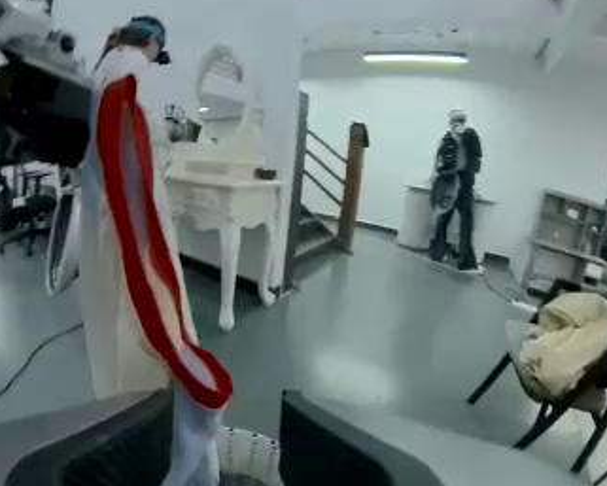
Point (367, 184) is further than point (373, 252) by how much? (Unit: metres)
0.89 m
Point (450, 91) is further than point (23, 303) by how much? (Unit: metres)
2.08 m
If I'm looking through this camera, how far away is point (477, 89)? (Unit: metres)
3.09 m
What's the distance from my viewpoint to point (87, 386)? (Unit: metres)
0.82 m
Tell me the distance from the viewpoint to point (447, 260). (Unit: metres)
3.09 m
